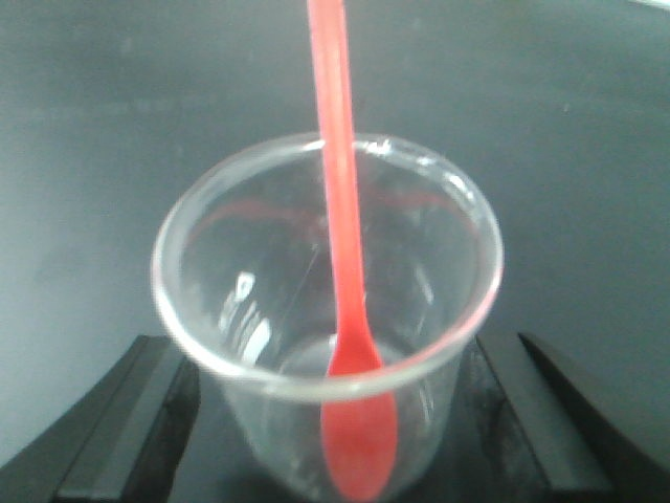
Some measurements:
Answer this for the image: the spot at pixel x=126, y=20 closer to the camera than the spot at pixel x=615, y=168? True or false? false
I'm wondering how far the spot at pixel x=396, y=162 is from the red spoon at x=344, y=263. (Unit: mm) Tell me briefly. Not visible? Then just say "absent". Straight line: 58 millimeters.
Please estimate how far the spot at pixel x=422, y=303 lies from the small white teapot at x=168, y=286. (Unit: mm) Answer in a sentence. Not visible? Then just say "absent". absent
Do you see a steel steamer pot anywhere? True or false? false
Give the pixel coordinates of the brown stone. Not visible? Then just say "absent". absent
